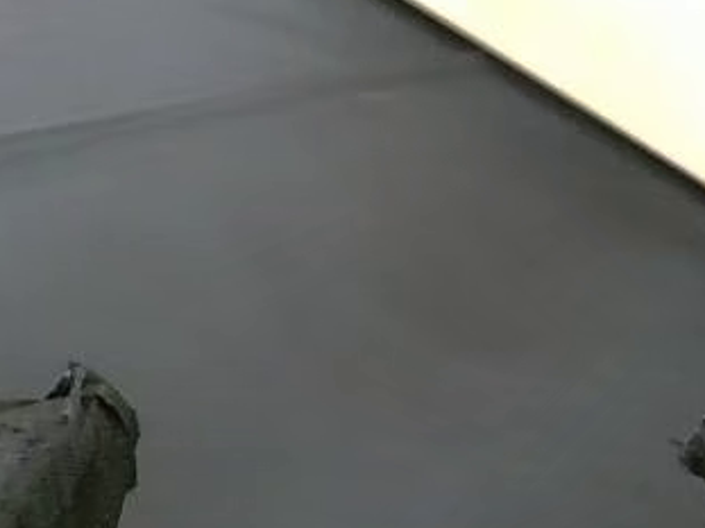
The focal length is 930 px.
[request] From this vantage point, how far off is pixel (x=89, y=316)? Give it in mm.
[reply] 209 mm, roughly.
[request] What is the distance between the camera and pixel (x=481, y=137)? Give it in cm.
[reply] 27.2 cm.
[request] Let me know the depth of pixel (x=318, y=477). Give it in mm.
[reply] Maybe 180 mm.
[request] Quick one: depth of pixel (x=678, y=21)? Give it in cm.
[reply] That's 25.1 cm.
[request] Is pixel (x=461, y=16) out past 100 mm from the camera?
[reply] Yes.
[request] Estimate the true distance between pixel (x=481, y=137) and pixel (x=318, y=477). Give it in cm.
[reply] About 12.9 cm, straight-line.
